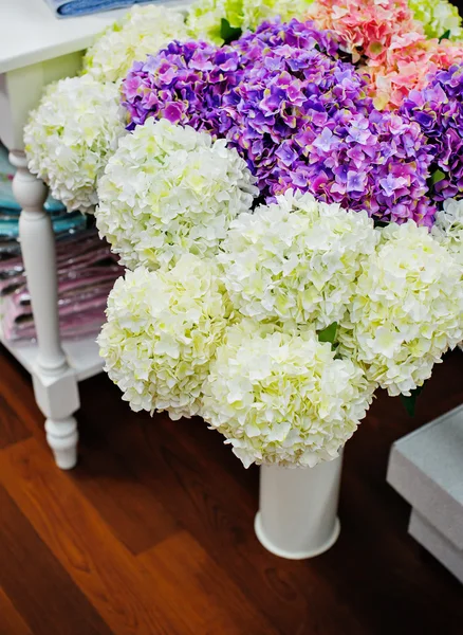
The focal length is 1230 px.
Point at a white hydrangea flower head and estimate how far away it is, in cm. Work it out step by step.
Pixel: (283, 395)
Edges: (211, 372), (359, 420)
Size in the image = √((359 - 211)² + (420 - 372)²) = 156 px
Physical size ≈ 17.3 cm
Distance = focal length · physical size / size in the image = 1230 · 17.3 / 156 = 136.4 cm
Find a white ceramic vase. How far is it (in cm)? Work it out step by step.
Pixel: (299, 509)
Edges: (281, 557), (319, 464)
Size in the image = √((319 - 281)² + (557 - 464)²) = 100 px
Physical size ≈ 15.3 cm
Distance = focal length · physical size / size in the image = 1230 · 15.3 / 100 = 188.2 cm
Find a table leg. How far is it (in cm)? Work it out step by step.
Pixel: (44, 316)
Edges: (19, 151), (67, 469)
Size in the image = √((67 - 19)² + (469 - 151)²) = 322 px
Physical size ≈ 49.6 cm
Distance = focal length · physical size / size in the image = 1230 · 49.6 / 322 = 189.5 cm
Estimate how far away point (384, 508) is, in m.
2.02
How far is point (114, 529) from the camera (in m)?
1.99
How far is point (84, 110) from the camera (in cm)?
158.6
